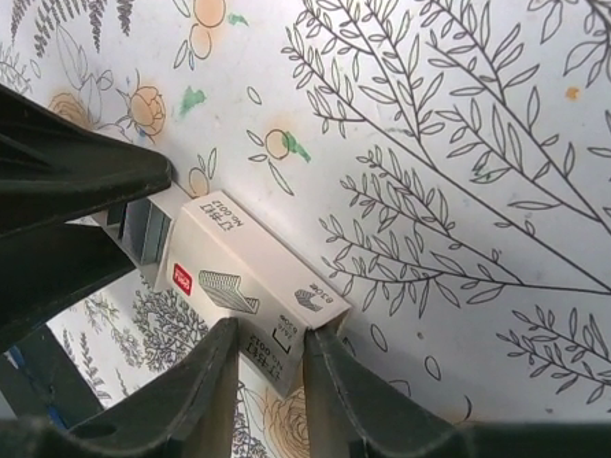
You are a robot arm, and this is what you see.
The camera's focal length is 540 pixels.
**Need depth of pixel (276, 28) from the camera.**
137mm

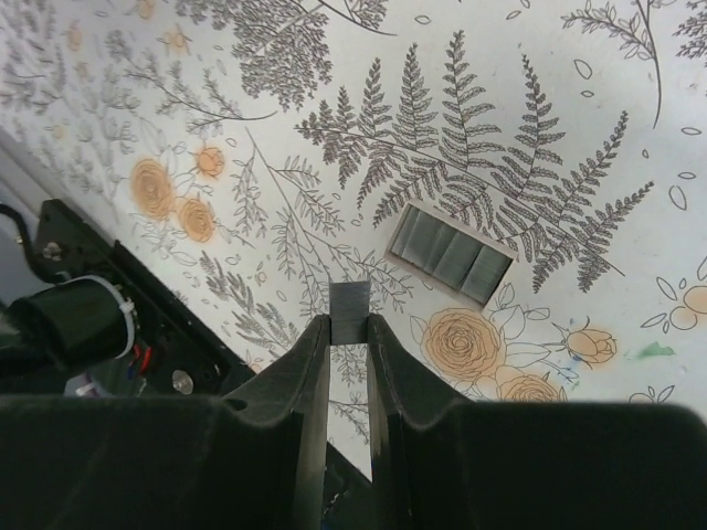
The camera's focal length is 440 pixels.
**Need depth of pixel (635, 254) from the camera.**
171mm

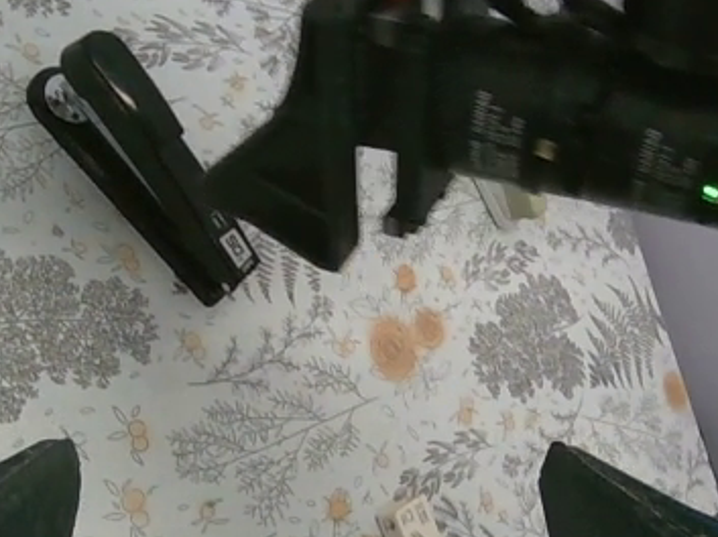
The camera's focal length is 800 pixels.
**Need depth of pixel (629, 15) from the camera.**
246mm

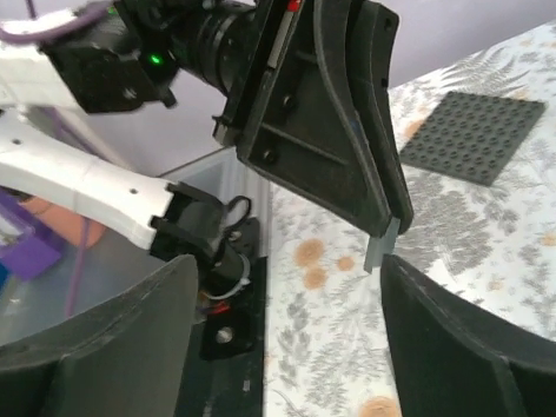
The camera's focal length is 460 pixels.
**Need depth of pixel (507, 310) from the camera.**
397mm

